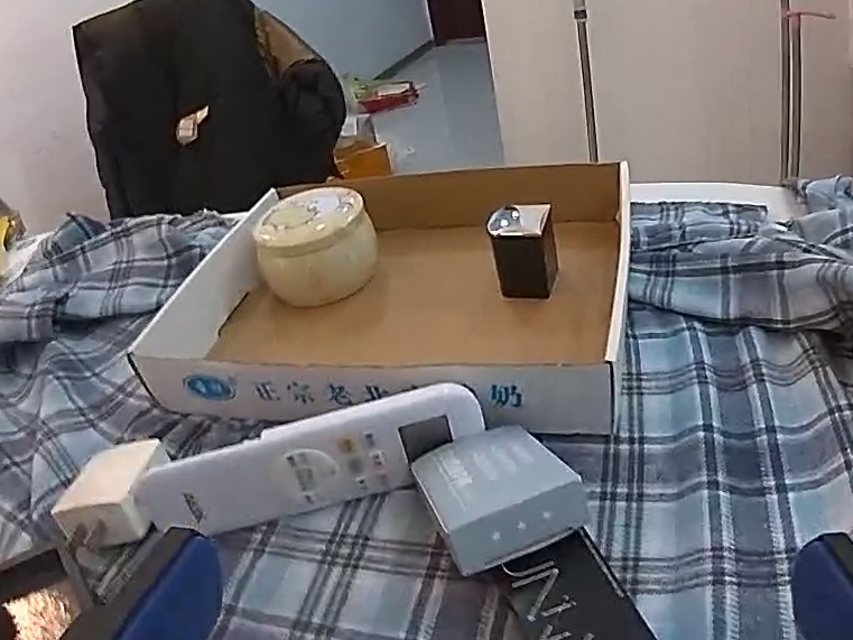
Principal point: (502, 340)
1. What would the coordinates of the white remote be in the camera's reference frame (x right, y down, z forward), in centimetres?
(-7.2, 4.7, 25.9)
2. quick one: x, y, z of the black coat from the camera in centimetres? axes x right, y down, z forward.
(-68.7, -58.3, 140.5)
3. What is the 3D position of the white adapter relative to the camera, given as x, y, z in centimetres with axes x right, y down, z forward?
(-17.6, 6.4, 26.7)
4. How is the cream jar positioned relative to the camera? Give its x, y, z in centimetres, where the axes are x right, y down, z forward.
(-10.3, -5.1, 37.2)
